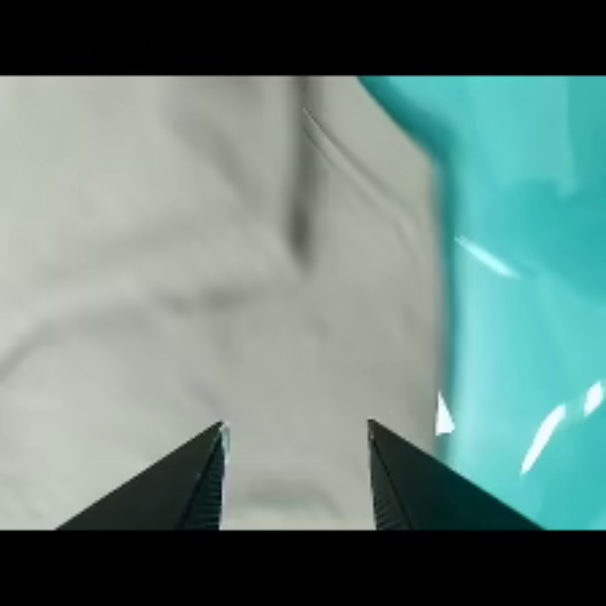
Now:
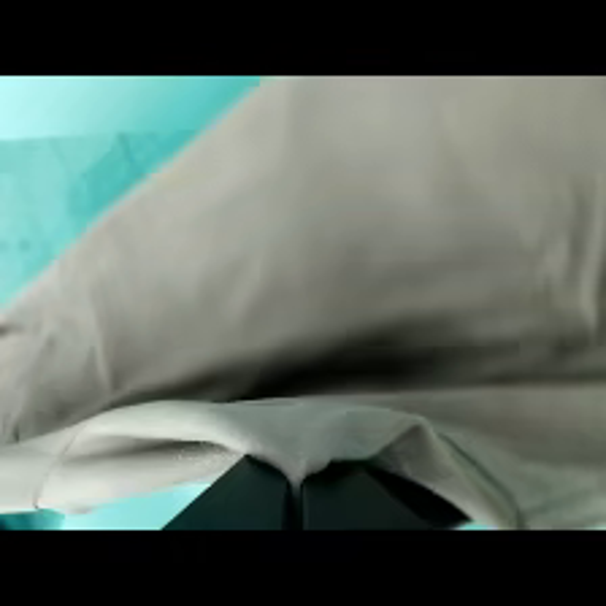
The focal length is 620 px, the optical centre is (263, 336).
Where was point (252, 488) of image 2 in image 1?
on the gripper
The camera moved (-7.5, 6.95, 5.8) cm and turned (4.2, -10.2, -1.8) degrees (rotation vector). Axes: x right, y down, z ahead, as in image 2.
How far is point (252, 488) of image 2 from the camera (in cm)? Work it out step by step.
Match in image 1: it moves with the camera, so can't triangulate
Estimated depth ~ 14.4 cm
